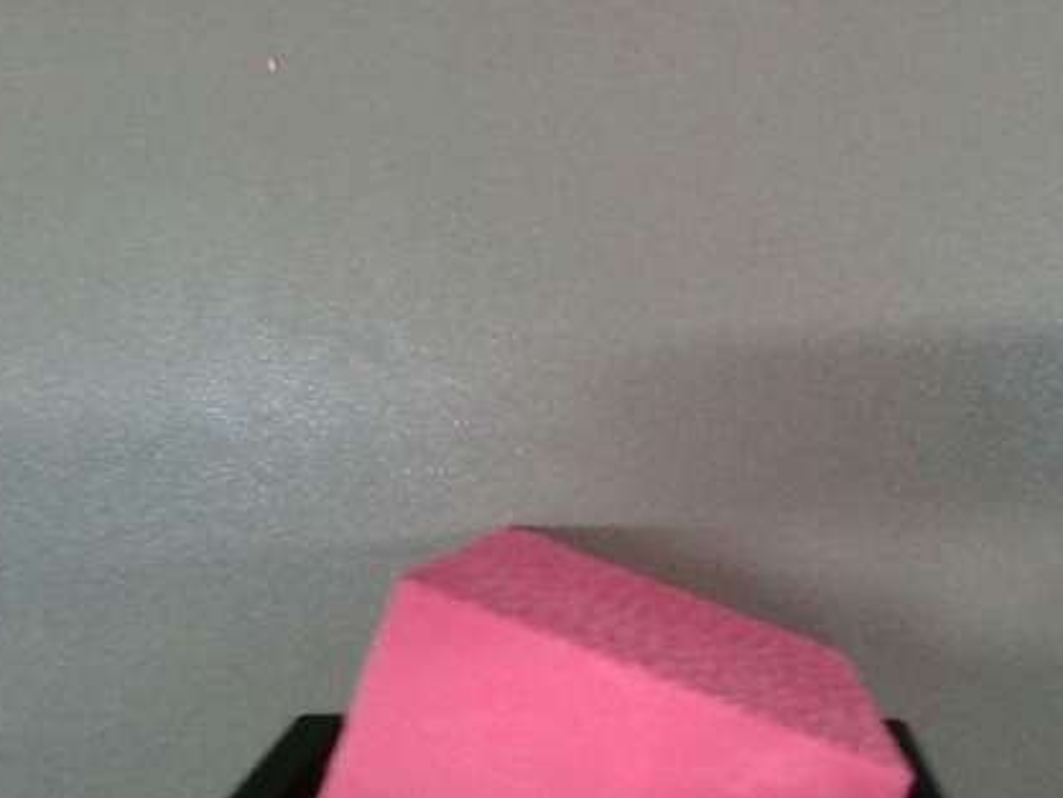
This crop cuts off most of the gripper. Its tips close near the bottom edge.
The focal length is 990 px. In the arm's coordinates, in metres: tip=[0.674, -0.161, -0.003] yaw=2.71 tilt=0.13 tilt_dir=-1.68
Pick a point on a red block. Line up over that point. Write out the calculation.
Red block: at (605, 783)
Where the gripper would land: (601, 784)
Gap right in the picture ≈ 0.008 m
Gap up in the picture ≈ 0.021 m
Picture right, in the arm's axes = (cos(yaw), sin(yaw)) = (cos(2.71), sin(2.71)) = (-0.908, 0.418)
Picture up, in the arm's axes = (-sin(yaw), cos(yaw)) = (-0.418, -0.908)
Move = gap right × picture right + gap up × picture up = 0.008 × (-0.908, 0.418) + 0.021 × (-0.418, -0.908) = (-0.016, -0.016) m
Target = tip + move = (0.674, -0.161) + (-0.016, -0.016) = (0.658, -0.177) m
Distance to move = √((-0.016)² + (-0.016)²) = 0.023 m
Lined up already (within 0.02 m)? 0.023 ≥ 0.02, so no
